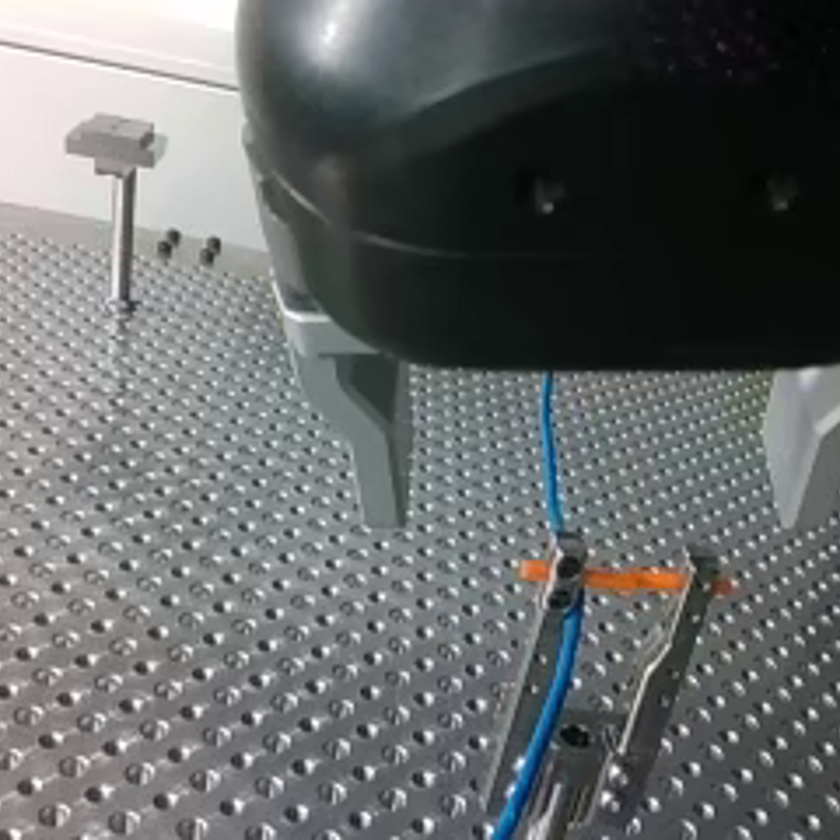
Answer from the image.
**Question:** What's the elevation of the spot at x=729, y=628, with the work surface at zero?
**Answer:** 0.000 m.

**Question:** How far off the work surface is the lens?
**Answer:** 0.262 m.

